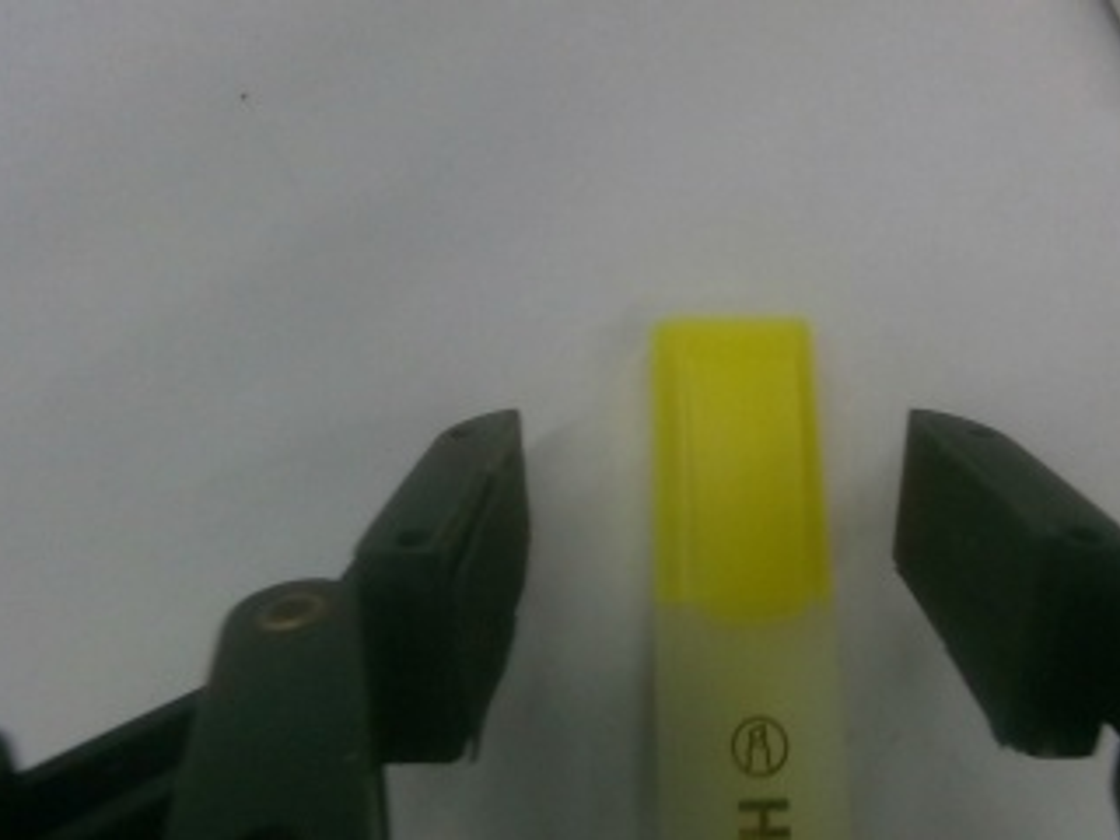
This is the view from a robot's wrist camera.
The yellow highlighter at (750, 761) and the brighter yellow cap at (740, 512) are three centimetres apart.
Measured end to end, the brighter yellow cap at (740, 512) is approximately four centimetres.
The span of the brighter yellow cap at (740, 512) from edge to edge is two centimetres.
